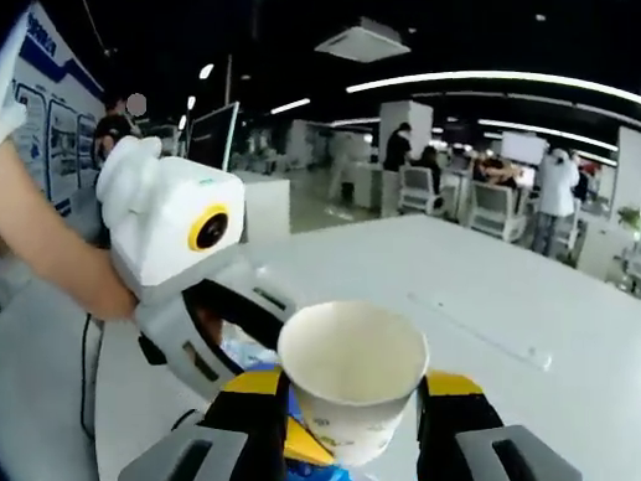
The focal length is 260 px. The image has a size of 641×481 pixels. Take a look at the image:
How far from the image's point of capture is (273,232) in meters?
2.24

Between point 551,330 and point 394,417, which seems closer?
point 394,417

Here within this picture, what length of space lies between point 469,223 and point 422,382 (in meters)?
2.88

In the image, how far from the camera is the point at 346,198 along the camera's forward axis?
4.99m

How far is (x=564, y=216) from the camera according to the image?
5.513 ft

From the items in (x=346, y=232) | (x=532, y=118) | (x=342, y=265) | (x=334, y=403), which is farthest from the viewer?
(x=532, y=118)

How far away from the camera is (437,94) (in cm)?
456.5

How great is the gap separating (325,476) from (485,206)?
2.77m

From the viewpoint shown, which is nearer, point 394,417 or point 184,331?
point 394,417

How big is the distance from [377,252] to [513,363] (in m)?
0.47

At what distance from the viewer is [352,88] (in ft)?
15.38

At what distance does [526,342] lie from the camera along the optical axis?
0.31m

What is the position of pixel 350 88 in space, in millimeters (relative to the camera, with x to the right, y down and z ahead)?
(528, -3127, 4701)

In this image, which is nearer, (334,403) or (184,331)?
(334,403)

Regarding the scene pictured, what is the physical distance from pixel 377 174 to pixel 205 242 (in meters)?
4.37

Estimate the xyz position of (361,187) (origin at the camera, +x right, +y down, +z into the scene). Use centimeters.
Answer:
(71.4, -94.0, 454.3)

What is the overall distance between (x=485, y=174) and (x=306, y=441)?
8.765 feet

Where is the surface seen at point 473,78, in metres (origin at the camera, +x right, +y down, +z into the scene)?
(2.743, -3.139, 3.617)

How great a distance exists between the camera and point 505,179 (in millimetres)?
1982

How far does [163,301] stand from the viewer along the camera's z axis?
11.9cm

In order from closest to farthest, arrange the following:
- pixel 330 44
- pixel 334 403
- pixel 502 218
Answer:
pixel 334 403
pixel 502 218
pixel 330 44

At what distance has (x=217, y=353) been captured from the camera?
12.5 centimetres

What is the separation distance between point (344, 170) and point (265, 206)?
3069 mm
